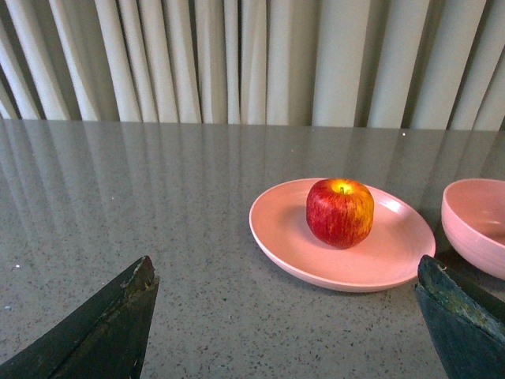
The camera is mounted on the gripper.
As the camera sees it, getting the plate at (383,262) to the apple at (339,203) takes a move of 0.047 m to the left, 0.060 m up and 0.011 m back.
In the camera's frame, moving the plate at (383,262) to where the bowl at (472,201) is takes 0.127 m to the right, 0.060 m up and 0.051 m forward.
